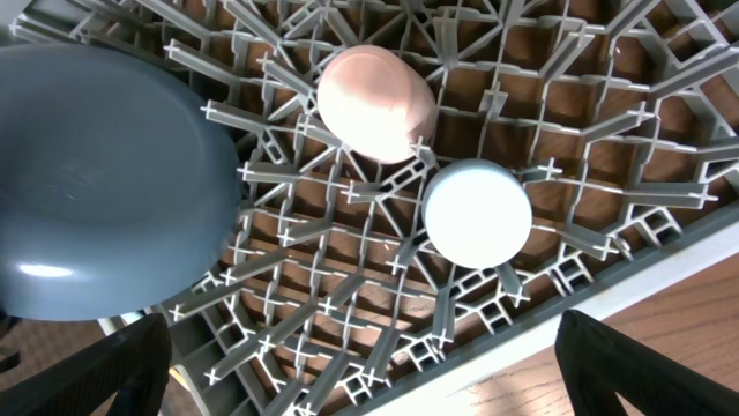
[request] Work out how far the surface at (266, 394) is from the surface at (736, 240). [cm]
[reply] Around 39.0 cm
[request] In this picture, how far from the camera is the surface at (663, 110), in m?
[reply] Around 0.269 m
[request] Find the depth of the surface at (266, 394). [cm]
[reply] Around 35.8 cm
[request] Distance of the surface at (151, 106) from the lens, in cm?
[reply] Around 24.8 cm
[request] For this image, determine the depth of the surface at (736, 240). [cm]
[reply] Around 24.3 cm
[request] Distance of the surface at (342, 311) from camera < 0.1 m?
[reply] No
